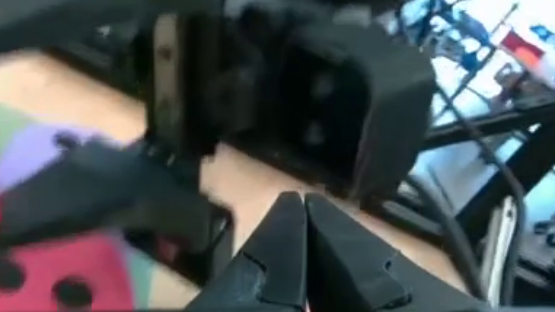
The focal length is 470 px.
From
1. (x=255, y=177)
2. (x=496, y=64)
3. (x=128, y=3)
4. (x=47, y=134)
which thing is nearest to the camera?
(x=128, y=3)

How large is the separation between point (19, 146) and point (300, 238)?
20.7 cm

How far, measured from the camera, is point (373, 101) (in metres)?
0.140

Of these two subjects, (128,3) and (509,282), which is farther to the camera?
(509,282)

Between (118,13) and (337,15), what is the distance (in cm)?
8.2

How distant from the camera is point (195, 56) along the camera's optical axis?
15.9 centimetres

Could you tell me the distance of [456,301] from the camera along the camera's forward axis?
6.3cm

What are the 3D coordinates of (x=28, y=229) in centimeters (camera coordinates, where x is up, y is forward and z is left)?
(-2.1, 13.0, 7.0)

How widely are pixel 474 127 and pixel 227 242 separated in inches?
16.79

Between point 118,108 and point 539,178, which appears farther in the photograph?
point 539,178

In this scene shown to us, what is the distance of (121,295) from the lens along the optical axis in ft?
0.662

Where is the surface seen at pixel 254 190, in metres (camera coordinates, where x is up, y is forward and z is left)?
(-0.035, 0.488, 0.025)

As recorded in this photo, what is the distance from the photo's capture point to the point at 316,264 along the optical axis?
0.088 metres

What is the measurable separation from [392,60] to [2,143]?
0.665 ft

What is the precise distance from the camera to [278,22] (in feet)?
0.522

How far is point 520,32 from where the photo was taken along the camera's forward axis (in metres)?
4.716

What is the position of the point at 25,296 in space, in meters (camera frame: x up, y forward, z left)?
(-0.053, 0.177, 0.095)

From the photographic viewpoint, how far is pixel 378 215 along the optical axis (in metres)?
0.586

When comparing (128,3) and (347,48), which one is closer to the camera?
(128,3)

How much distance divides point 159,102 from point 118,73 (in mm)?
349

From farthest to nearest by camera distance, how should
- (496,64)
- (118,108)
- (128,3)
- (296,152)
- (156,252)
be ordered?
1. (496,64)
2. (118,108)
3. (156,252)
4. (296,152)
5. (128,3)

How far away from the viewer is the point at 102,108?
45.1 centimetres

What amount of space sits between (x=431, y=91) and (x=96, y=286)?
0.502ft
